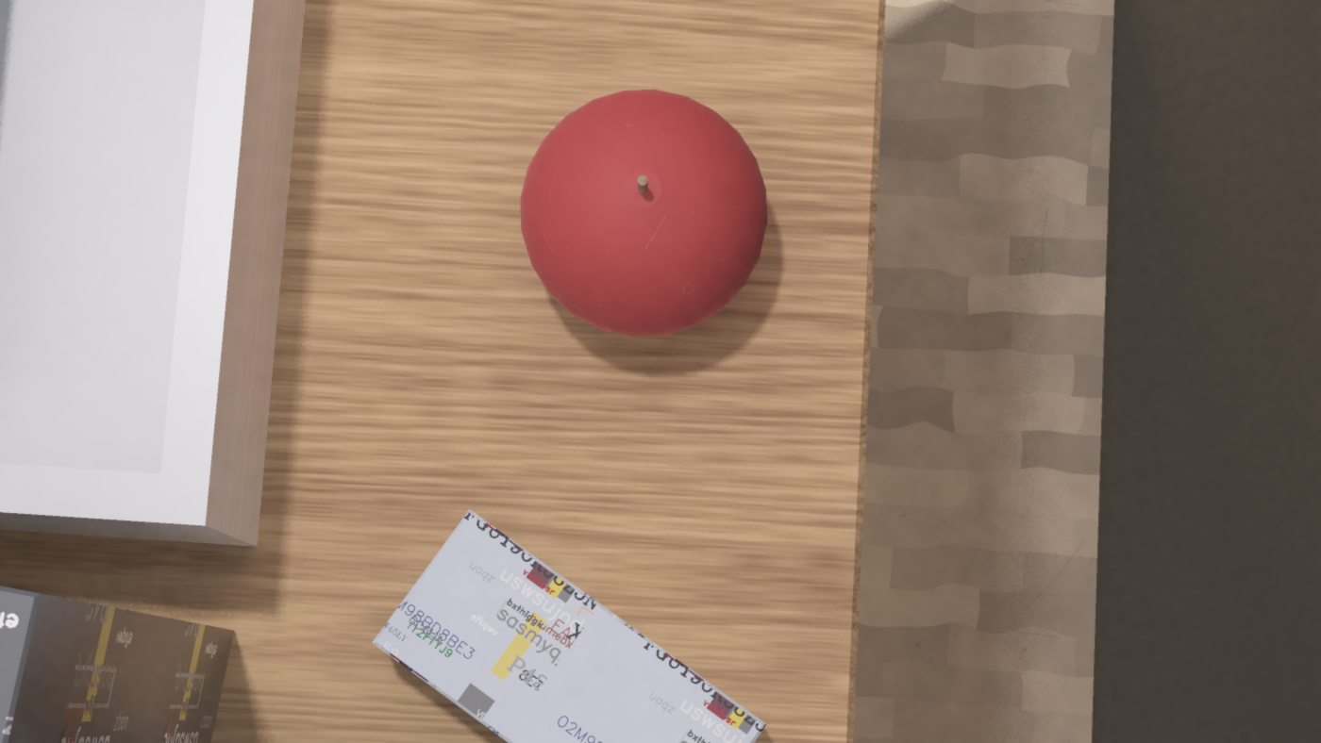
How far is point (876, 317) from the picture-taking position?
152.8cm

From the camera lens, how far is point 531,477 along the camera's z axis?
2.173 feet

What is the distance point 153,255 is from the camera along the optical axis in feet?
2.191

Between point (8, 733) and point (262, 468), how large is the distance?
216 mm

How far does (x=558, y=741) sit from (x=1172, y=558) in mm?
721

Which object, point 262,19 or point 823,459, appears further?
point 823,459

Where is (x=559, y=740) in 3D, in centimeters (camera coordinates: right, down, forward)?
(-2.6, 9.3, 62.1)

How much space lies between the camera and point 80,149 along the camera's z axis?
0.672 m

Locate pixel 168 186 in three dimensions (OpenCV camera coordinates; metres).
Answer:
(-0.134, -0.051, 0.670)

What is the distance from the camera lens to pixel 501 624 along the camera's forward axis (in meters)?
0.625

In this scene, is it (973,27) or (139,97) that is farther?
(973,27)

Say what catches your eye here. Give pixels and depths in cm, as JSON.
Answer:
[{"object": "box", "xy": [546, 654], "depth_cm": 62.4}]

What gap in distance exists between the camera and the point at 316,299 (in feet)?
2.195

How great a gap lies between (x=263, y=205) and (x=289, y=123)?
39 millimetres

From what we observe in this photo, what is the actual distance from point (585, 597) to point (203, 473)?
10.3 centimetres

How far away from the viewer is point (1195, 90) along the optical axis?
4.221 feet

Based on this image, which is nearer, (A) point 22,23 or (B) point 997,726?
(A) point 22,23

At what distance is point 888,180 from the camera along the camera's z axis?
60.63 inches
